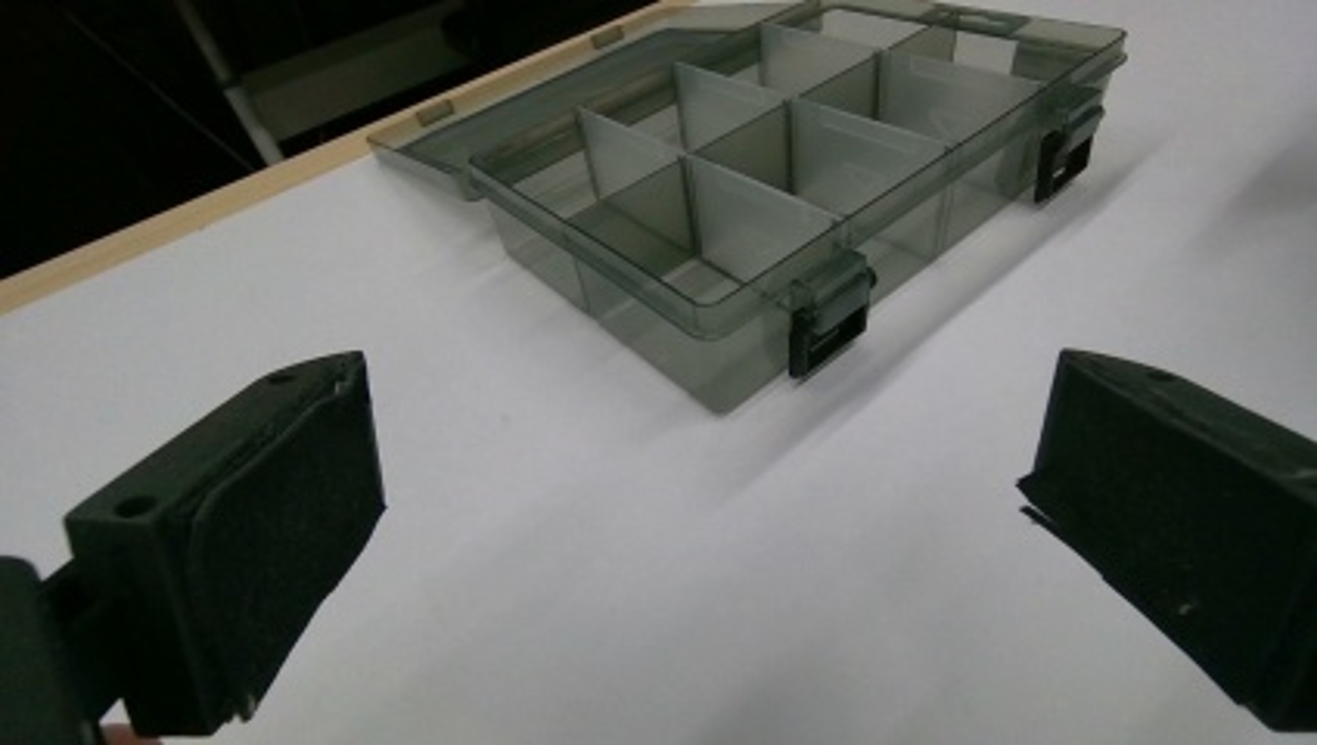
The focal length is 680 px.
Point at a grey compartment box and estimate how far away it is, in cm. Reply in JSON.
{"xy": [656, 162], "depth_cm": 23.2}
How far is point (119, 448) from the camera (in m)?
0.221
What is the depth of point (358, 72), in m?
1.455
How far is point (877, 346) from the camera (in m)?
0.200
